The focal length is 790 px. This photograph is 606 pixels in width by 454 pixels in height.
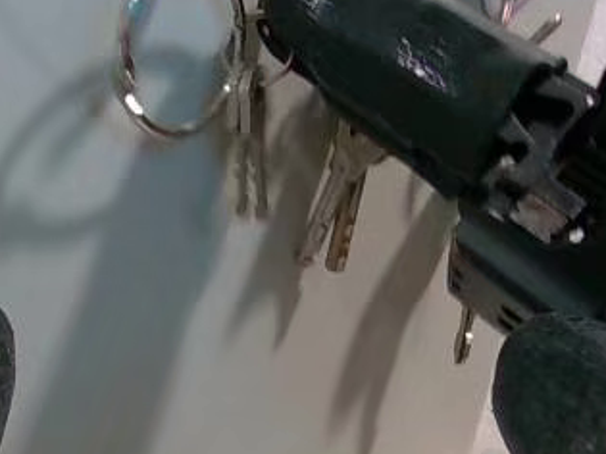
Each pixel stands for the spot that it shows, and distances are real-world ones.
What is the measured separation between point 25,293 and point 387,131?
8.7cm

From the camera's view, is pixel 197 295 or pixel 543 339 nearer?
pixel 543 339

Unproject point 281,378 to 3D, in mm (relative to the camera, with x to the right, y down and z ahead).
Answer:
(-6, 46, 238)

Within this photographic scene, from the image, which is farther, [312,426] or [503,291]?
[312,426]

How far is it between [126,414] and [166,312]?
0.096ft

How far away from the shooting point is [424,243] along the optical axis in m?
0.268

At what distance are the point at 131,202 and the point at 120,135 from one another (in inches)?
0.65

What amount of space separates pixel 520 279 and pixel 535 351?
0.063 m

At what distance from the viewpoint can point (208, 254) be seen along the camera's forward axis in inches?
8.04

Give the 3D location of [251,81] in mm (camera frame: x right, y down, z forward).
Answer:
(-13, -37, 199)

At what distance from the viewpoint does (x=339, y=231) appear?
9.03 inches

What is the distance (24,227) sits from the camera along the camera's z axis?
0.165 meters

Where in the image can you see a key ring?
[179, 50]

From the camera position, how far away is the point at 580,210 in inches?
5.90

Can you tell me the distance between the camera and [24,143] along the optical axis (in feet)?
0.526

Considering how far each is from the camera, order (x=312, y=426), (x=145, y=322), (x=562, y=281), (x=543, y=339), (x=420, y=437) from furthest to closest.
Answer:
(x=420, y=437)
(x=312, y=426)
(x=145, y=322)
(x=562, y=281)
(x=543, y=339)

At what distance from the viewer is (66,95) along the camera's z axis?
16.5cm

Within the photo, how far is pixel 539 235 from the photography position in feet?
0.506
